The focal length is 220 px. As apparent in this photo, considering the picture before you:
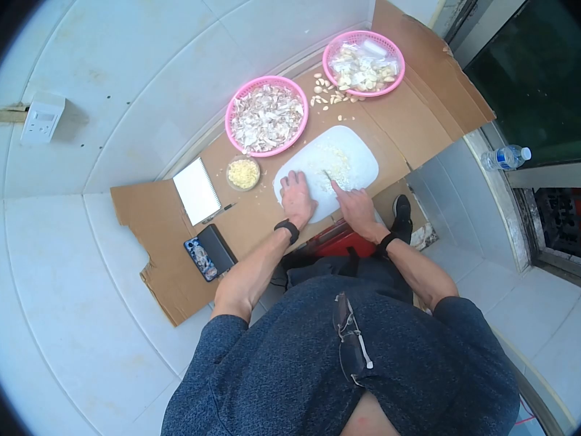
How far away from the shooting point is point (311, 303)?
35.2cm

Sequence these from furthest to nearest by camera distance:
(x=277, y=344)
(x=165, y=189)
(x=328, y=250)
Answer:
(x=328, y=250)
(x=165, y=189)
(x=277, y=344)

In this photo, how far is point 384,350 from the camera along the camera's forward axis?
0.619 ft

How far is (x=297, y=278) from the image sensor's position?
555 mm

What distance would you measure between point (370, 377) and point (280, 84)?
2.325 ft

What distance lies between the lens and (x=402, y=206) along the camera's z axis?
130.6 cm

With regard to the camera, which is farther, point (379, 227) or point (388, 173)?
point (388, 173)

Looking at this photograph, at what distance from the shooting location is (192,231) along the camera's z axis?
2.436 ft

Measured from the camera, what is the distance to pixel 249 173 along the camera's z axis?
0.643m

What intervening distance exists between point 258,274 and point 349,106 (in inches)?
22.09

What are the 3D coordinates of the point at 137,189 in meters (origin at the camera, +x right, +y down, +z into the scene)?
(-0.520, -0.099, 0.627)

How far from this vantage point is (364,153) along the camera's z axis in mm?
625

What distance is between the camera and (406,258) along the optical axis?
44.7cm

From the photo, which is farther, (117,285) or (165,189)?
(165,189)

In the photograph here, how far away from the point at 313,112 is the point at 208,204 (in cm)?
46.0

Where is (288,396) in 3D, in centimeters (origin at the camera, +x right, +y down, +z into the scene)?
(-0.5, 16.8, 16.1)

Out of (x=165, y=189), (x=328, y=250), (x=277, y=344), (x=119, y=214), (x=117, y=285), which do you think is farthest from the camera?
(x=328, y=250)

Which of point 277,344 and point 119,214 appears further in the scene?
point 119,214

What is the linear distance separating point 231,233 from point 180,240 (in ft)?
0.587

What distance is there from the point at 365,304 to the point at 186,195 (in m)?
0.709

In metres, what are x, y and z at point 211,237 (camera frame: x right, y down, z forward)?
(-0.272, 0.064, 0.729)

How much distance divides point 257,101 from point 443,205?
103.0 cm

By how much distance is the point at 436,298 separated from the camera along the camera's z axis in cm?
35.2
